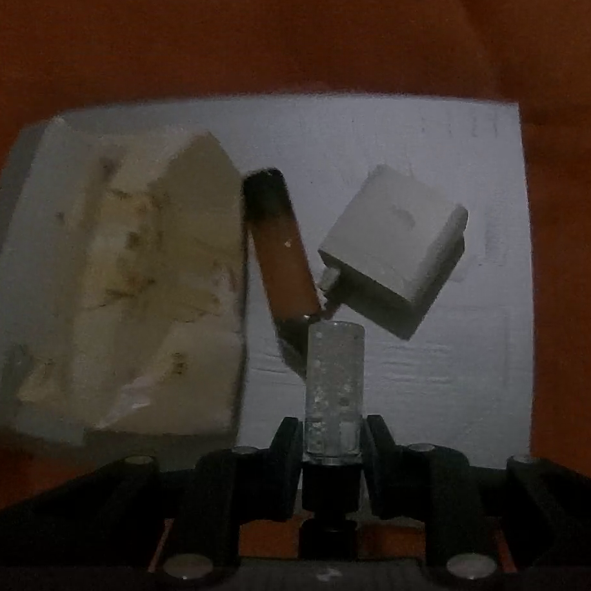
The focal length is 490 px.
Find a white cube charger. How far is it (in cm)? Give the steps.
Location: (390, 248)
Edges: (340, 215), (436, 277)
Size in pixels = sqrt((436 - 340)^2 + (277 - 215)^2) = 114 px
True size ≈ 6.0 cm
Distance = focal length * true size / size in pixels = 490 * 6.0 / 114 = 25.8 cm
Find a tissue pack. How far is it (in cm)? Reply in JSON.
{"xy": [153, 293], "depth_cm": 19.9}
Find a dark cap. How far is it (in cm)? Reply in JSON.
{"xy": [266, 191], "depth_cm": 26.3}
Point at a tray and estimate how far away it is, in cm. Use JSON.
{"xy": [462, 396], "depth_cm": 25.0}
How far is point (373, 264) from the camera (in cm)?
24.1
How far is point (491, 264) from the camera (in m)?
0.265
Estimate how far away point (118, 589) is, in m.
0.049
